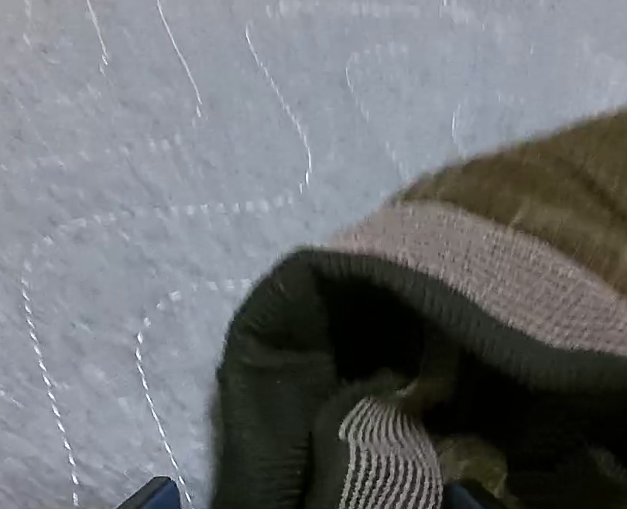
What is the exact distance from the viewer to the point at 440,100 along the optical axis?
27.2 cm

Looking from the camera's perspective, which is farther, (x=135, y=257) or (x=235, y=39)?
(x=235, y=39)

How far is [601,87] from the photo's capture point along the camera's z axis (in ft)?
0.976

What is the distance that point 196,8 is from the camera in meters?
0.283

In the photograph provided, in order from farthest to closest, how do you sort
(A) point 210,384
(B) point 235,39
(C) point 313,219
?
(B) point 235,39
(C) point 313,219
(A) point 210,384

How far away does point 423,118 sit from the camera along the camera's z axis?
0.266 m

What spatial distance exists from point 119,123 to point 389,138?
12.1 centimetres

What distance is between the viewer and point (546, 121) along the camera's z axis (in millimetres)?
277

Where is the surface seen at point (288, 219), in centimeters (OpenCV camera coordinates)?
(-1.0, -1.4, 23.4)

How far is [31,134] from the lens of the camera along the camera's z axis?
0.785ft

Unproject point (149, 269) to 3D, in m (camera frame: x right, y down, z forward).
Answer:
(-0.064, 0.005, 0.217)

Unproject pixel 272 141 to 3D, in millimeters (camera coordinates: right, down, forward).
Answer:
(-18, -50, 250)

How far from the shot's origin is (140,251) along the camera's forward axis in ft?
0.722

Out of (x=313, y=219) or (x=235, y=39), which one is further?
(x=235, y=39)

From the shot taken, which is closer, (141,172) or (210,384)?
(210,384)

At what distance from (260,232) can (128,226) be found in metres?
0.054

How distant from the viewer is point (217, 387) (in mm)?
201

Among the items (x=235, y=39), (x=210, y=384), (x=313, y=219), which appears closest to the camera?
(x=210, y=384)

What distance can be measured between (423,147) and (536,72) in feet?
0.318

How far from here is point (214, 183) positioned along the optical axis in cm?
23.7

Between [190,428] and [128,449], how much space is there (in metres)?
0.024

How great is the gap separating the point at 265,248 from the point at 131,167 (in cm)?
6.9

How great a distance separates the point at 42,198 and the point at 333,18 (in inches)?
6.75
